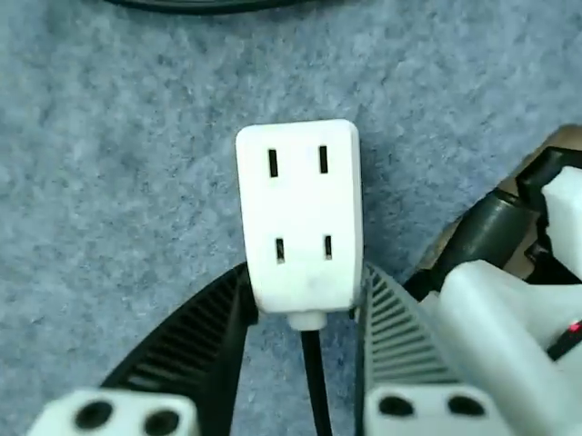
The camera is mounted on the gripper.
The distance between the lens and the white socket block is 11.4cm.
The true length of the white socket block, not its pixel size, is 6.2cm.
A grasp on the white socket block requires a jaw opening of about 3.4cm.
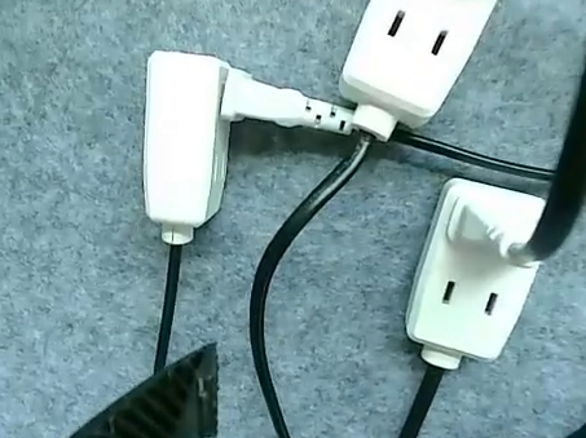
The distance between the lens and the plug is 14.1cm.
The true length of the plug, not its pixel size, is 5.4cm.
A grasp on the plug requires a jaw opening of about 3.0cm.
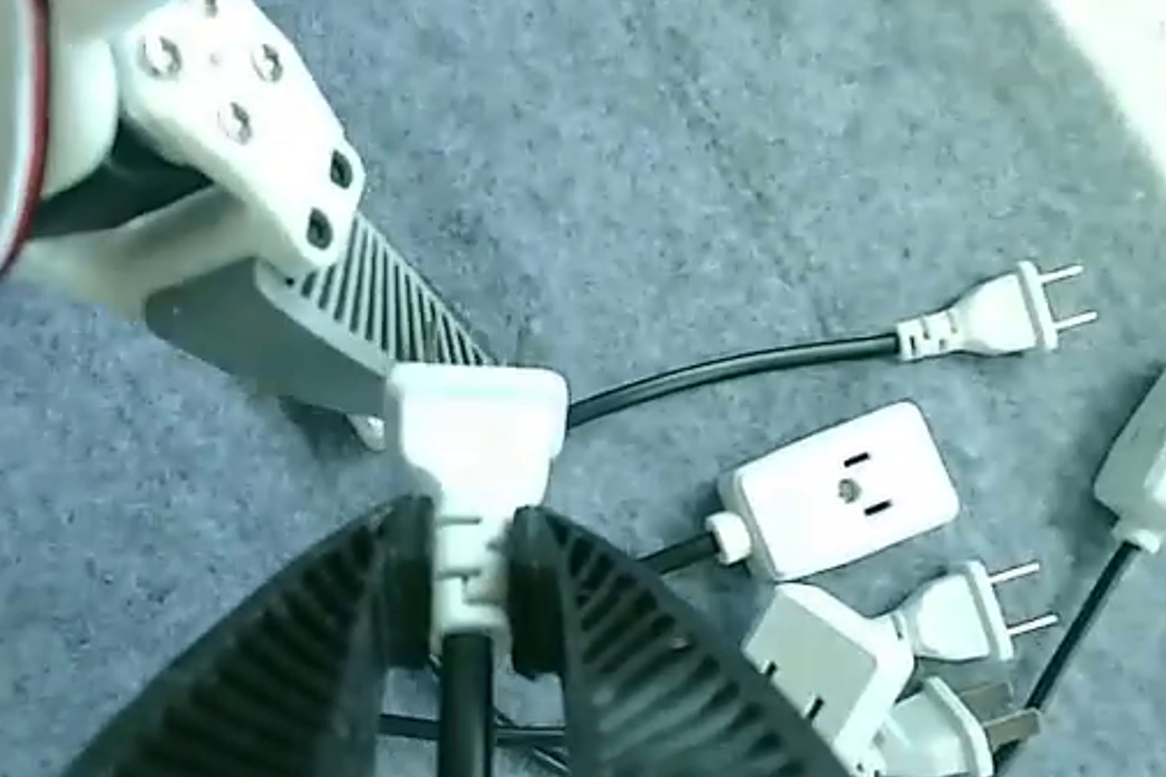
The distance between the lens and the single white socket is 24.5cm.
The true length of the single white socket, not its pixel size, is 5.1cm.
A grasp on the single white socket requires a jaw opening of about 3.0cm.
